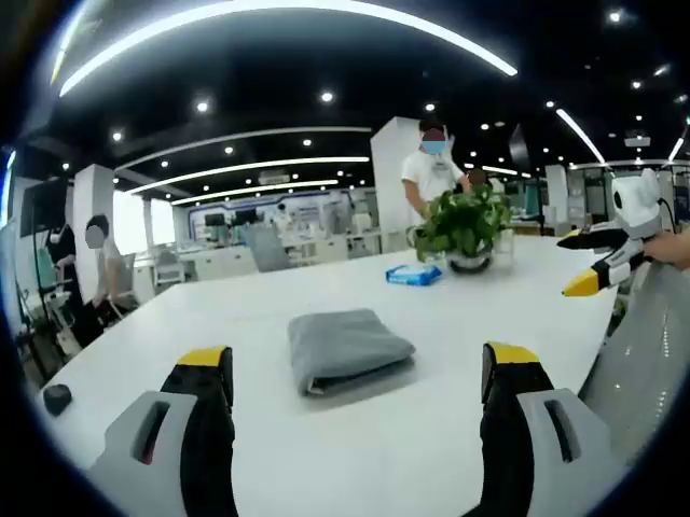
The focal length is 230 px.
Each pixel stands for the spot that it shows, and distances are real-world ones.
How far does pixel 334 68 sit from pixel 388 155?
5.814ft

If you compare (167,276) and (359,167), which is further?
(359,167)

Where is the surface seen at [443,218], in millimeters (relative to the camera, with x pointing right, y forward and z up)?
(303, 729, 110)

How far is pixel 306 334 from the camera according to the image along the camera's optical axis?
34.6 centimetres

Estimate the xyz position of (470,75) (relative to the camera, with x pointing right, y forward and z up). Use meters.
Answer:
(1.736, 2.325, 2.601)

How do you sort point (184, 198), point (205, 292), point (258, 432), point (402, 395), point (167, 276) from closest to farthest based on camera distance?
1. point (258, 432)
2. point (402, 395)
3. point (205, 292)
4. point (167, 276)
5. point (184, 198)

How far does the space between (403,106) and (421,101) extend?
0.31 metres

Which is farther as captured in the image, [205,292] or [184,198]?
[184,198]

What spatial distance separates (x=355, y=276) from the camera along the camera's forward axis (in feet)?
3.01

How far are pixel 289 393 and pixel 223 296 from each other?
2.127 feet

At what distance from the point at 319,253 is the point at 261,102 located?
97.12 inches

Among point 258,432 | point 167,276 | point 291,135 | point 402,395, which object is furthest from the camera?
point 291,135

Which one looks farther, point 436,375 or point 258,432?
point 436,375

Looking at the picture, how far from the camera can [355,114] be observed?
3.49m

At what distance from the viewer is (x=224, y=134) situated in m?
3.23

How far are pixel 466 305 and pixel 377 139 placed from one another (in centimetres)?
409.4

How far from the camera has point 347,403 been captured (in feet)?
0.79

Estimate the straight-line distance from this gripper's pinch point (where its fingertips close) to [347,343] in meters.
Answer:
0.22

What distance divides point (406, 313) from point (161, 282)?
10.060 feet

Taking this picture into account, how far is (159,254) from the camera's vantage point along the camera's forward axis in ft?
6.99

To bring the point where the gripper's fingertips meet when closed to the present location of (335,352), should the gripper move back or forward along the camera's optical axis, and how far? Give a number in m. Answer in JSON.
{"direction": "forward", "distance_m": 0.171}

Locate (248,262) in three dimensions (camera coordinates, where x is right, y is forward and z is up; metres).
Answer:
(-1.291, 2.604, -0.142)

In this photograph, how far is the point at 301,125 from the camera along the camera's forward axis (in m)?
3.59

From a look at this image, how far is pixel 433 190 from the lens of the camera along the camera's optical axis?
166.3 cm

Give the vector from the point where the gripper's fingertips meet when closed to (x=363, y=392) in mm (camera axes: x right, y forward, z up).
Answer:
(16, 135, -136)

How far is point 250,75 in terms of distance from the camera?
2.09m

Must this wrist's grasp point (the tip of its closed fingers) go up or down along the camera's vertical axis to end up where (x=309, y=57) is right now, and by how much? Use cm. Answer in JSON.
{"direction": "up", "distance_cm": 241.9}
